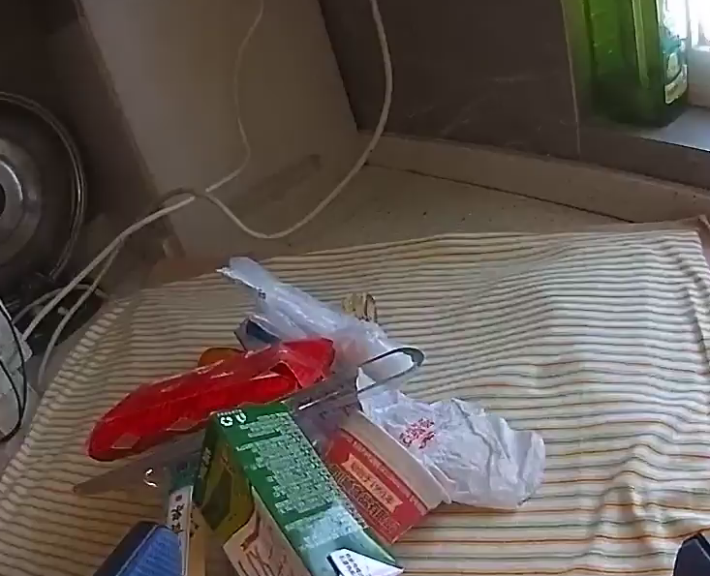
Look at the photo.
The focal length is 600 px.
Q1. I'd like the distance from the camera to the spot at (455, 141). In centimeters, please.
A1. 67.3 cm.

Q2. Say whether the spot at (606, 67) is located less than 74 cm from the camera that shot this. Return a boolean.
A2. True

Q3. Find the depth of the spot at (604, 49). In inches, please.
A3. 20.5 in.

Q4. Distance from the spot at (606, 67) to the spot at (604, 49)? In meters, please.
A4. 0.018 m.

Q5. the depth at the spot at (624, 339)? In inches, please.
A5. 14.6 in.

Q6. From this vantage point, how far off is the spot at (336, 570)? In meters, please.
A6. 0.218 m.

